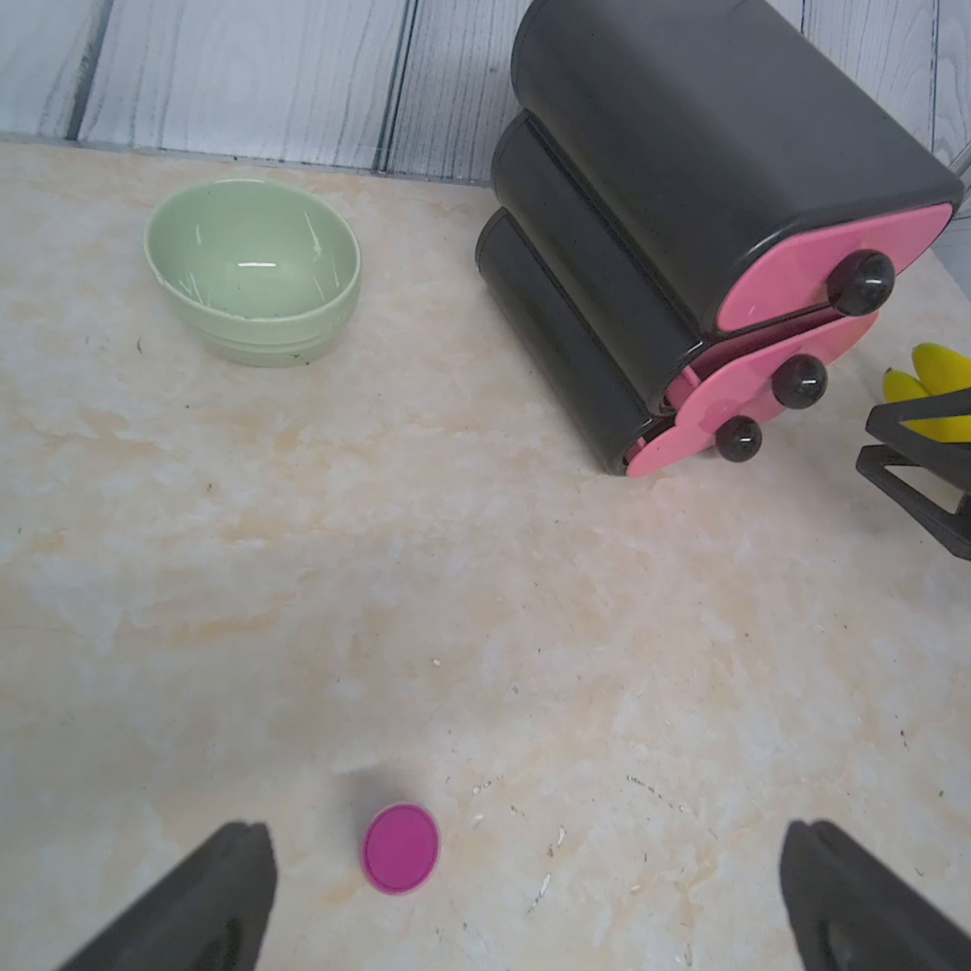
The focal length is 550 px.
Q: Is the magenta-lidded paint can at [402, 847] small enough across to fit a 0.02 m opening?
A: No
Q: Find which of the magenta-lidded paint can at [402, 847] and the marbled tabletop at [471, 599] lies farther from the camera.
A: The marbled tabletop, by depth.
